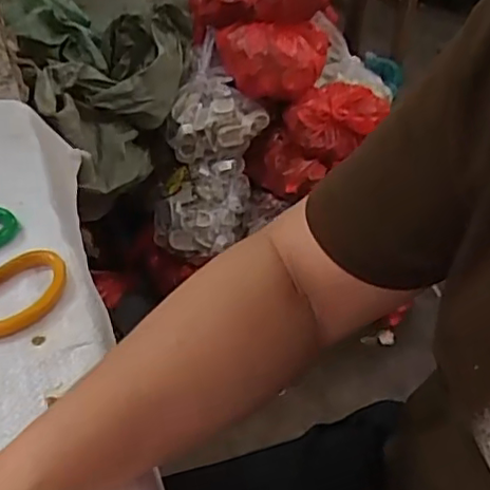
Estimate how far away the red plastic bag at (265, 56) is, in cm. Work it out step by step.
Edge pixels: (216, 46), (328, 46)
Actual size ≈ 22.4 cm
Size in pixels = 328 - 216 = 112 px
Focal length ≈ 640 px
Depth = focal length × actual size / size in pixels = 640 × 22.4 / 112 = 128.0 cm
